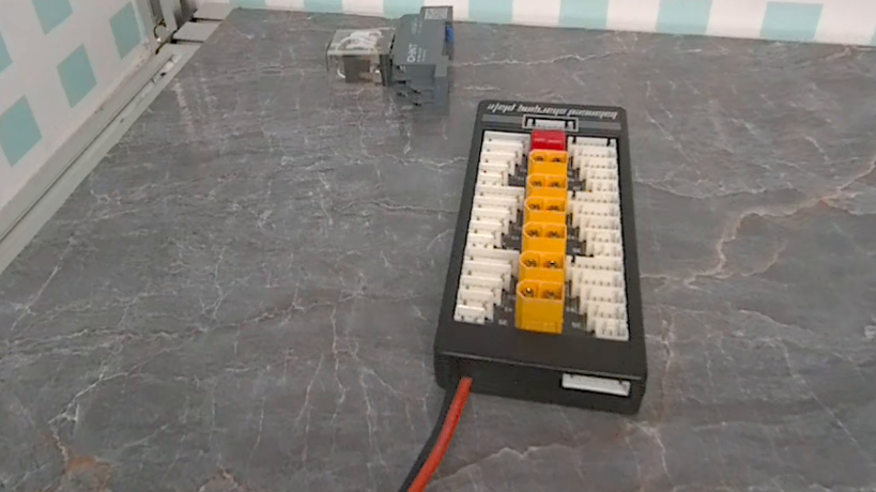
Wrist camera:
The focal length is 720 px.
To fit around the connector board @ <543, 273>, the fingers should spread 0.065 m.
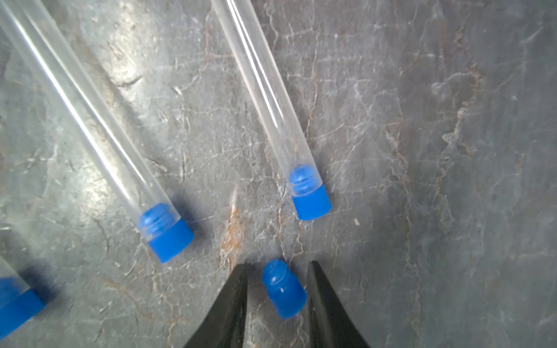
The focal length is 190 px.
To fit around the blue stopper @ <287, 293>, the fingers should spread 0.016 m.
